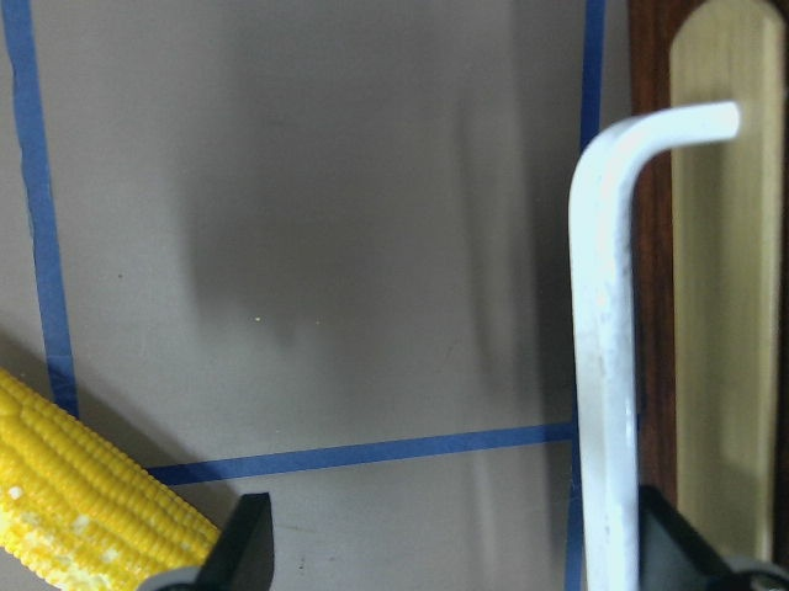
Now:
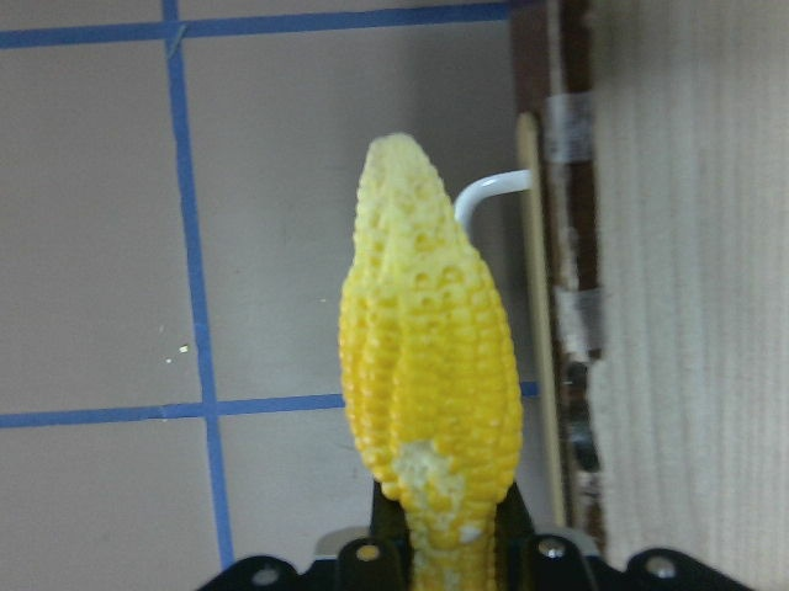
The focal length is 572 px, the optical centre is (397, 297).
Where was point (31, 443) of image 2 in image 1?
out of view
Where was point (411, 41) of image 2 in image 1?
out of view
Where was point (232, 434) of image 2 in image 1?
hidden
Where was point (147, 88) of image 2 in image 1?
out of view
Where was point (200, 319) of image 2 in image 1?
[57, 350]
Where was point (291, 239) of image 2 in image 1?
[208, 226]
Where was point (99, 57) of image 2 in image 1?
out of view
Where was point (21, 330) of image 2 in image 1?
out of view
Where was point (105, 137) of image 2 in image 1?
out of view
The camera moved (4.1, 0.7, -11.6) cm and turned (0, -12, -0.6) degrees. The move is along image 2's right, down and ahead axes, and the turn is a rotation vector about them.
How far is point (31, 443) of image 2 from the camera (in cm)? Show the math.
Match in image 1: out of view, so can't triangulate
Estimated depth ~ 40.0 cm
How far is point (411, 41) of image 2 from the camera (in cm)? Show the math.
Match in image 1: out of view, so can't triangulate
Estimated depth ~ 35.2 cm
